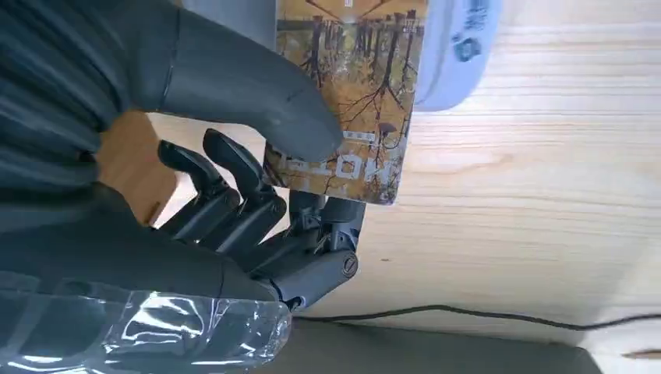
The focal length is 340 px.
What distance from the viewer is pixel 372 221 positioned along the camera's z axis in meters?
0.25

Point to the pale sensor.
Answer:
(461, 54)
